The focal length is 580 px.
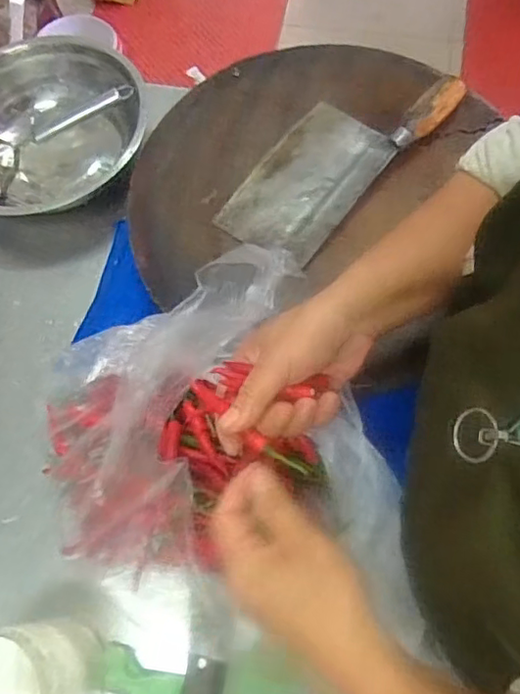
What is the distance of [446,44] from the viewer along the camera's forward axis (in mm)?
1721

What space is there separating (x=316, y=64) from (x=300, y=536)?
1.594ft

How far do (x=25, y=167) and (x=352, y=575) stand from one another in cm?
55.1

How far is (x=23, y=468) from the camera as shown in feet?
1.782

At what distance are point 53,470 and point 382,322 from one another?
29.5 centimetres

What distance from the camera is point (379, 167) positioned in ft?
1.772

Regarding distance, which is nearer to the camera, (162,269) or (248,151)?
(162,269)

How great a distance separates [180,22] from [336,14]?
499mm

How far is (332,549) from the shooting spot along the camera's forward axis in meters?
0.338

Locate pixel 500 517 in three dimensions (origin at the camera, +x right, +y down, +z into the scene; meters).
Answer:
(0.107, 0.073, 0.257)

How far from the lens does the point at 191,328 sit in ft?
1.545

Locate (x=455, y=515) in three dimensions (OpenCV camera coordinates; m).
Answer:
(0.098, 0.080, 0.289)

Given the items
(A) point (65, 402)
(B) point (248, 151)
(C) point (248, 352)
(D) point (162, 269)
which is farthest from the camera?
(B) point (248, 151)

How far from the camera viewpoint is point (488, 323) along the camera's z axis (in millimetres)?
285

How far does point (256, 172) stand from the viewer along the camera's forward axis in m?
0.549

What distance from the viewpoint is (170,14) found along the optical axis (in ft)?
5.770

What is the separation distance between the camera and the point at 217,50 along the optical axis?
1865mm

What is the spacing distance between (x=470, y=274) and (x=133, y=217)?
0.329 metres

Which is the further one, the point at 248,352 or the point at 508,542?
the point at 248,352

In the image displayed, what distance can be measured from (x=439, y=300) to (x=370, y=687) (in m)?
0.225

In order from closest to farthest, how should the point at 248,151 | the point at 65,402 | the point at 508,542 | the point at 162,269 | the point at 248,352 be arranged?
1. the point at 508,542
2. the point at 248,352
3. the point at 65,402
4. the point at 162,269
5. the point at 248,151

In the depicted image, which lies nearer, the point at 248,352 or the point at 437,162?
the point at 248,352

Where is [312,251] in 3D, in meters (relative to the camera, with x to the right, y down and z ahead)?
(0.052, -0.093, 0.528)
